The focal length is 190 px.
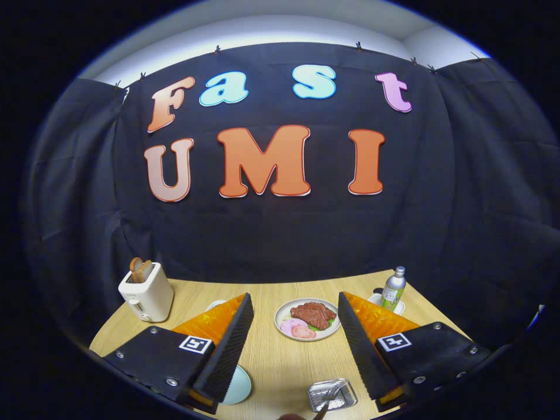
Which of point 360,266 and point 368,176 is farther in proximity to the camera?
point 360,266

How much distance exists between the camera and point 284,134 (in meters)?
0.657

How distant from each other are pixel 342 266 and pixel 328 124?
0.689m

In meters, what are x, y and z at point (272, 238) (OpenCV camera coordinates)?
(-0.033, 0.131, 0.766)

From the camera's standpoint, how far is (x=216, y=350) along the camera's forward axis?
61mm

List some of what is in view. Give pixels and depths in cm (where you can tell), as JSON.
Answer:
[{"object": "pale blue plate", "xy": [239, 385]}, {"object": "white toaster", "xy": [147, 295], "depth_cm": 40.0}, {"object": "thin brownish handle", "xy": [322, 412]}, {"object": "small bottle", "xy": [394, 288], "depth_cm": 42.0}, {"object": "white plate", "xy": [280, 315], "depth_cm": 50.6}]

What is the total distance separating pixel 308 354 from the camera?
1.110 feet

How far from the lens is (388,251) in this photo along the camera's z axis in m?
0.770

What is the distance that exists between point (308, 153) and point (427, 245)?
2.546ft

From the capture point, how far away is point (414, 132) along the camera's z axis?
2.022 ft

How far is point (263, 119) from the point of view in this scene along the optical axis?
2.138ft

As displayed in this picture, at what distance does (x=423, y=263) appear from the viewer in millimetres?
761

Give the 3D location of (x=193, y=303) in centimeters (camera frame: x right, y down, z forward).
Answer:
(-33.4, 39.2, 58.4)

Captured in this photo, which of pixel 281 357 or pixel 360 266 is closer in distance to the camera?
pixel 281 357

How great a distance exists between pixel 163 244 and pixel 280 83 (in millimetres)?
1006

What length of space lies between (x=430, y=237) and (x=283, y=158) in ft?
2.713

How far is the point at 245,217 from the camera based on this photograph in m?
0.752

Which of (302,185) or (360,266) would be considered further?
(360,266)
